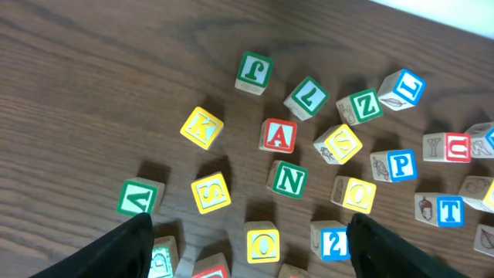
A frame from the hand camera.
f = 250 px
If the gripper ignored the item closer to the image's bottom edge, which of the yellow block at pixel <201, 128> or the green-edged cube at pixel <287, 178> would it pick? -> the yellow block
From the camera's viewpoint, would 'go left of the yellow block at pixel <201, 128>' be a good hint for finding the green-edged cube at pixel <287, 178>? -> no
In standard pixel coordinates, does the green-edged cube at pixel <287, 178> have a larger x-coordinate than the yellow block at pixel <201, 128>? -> yes
